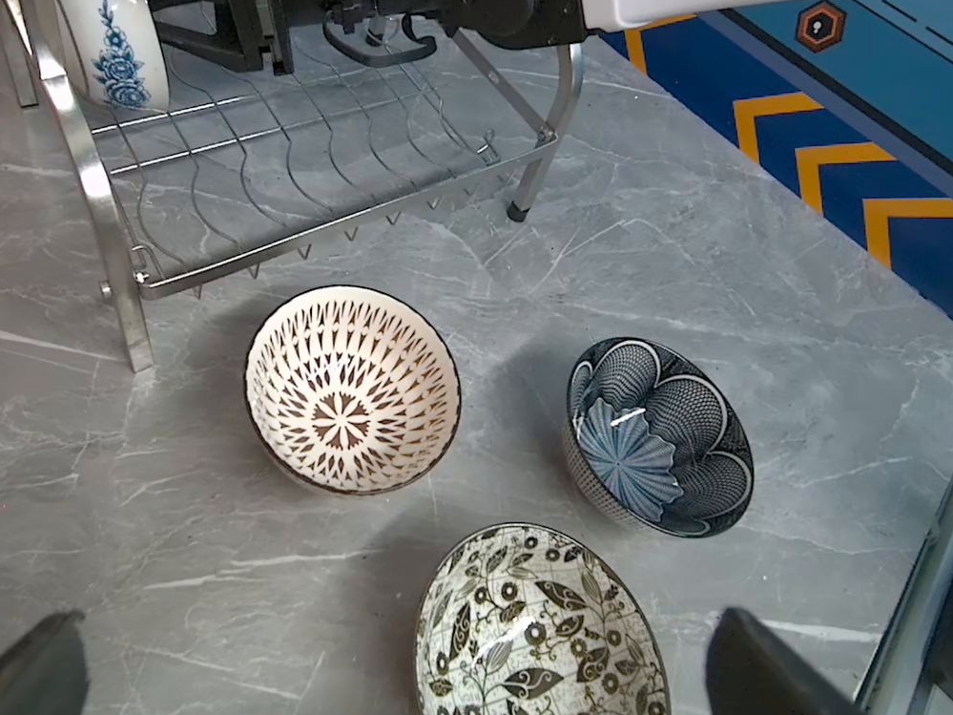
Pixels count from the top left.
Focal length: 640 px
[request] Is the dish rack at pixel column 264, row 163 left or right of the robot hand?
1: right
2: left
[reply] 2
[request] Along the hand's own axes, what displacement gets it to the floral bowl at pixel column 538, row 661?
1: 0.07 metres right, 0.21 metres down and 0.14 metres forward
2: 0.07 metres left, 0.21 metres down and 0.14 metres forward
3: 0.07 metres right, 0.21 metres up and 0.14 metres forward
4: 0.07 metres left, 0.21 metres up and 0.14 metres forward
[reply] 1
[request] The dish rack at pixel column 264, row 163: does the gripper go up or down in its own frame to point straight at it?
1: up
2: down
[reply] 2
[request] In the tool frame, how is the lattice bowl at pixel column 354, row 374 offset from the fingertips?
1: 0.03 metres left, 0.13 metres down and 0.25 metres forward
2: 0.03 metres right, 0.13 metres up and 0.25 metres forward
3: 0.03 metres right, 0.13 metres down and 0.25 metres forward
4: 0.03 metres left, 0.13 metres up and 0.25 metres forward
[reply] 1
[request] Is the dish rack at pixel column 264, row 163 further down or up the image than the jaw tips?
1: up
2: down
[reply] 1
